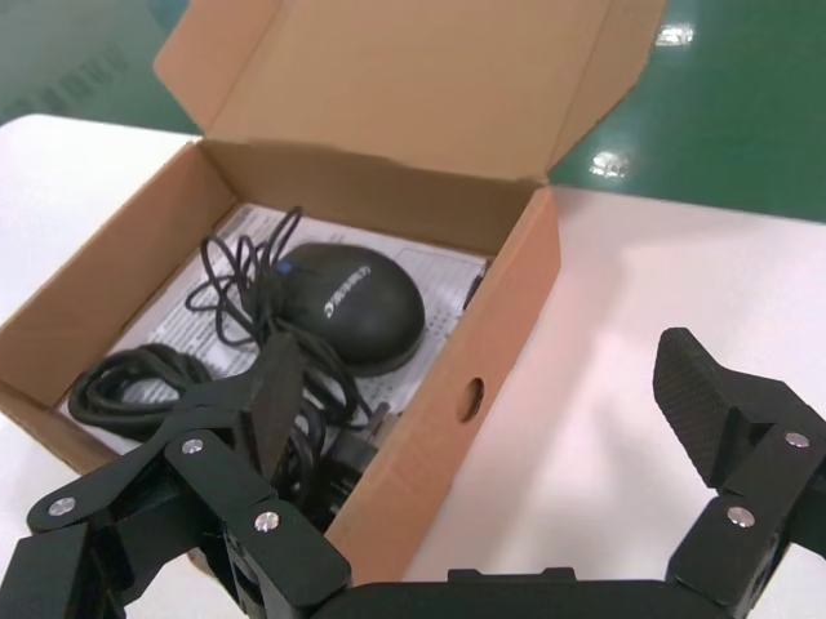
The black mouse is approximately 5.1 cm in width.
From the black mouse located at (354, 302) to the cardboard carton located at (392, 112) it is 10.8 cm.
